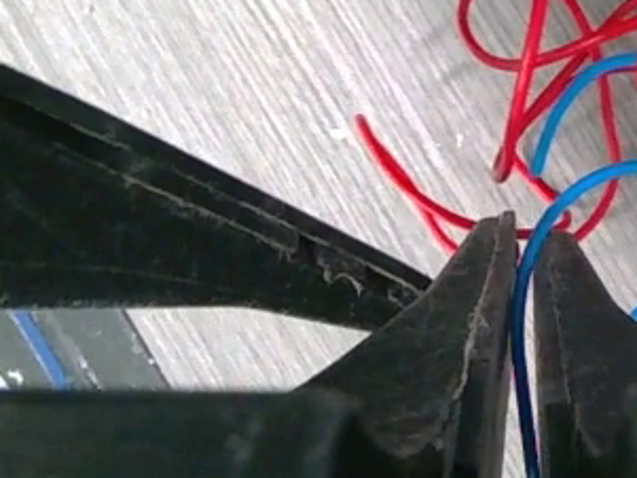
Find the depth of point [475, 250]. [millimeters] Looks like 127 millimeters.
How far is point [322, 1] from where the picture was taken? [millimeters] I'd estimate 190 millimeters.
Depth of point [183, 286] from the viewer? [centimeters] I'd say 10.0 centimeters.
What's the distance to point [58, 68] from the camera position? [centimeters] Point [58, 68] sits about 27.3 centimeters away.
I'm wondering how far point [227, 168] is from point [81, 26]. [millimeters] It's about 58 millimeters.
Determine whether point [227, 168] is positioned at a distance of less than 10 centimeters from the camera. no
